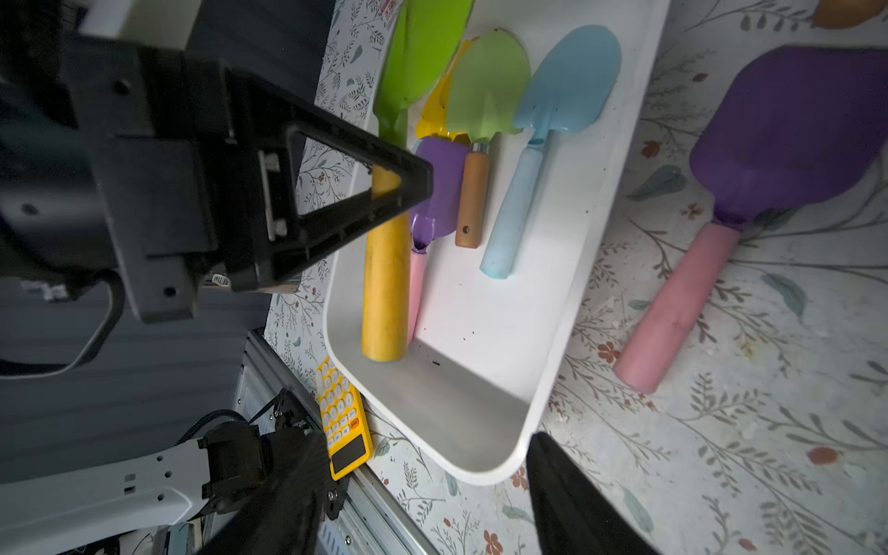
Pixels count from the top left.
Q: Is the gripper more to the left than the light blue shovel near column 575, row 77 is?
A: Yep
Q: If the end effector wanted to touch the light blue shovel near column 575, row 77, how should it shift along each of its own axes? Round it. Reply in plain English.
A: You'd move 4 in to the right, 4 in up and 8 in forward.
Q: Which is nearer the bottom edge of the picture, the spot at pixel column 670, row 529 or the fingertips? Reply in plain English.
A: The spot at pixel column 670, row 529 is closer to the bottom edge than the fingertips.
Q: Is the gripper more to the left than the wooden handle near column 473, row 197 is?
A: Yep
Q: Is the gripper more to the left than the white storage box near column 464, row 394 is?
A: Yep
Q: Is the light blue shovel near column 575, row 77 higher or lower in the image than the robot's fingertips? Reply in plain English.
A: The light blue shovel near column 575, row 77 is higher in the image.
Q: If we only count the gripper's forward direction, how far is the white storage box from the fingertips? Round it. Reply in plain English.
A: The white storage box is 6 in ahead.
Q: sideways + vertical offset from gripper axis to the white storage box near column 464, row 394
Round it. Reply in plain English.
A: The sideways and vertical offset from the gripper's axis to the white storage box near column 464, row 394 is 1 in to the right and 5 in down.
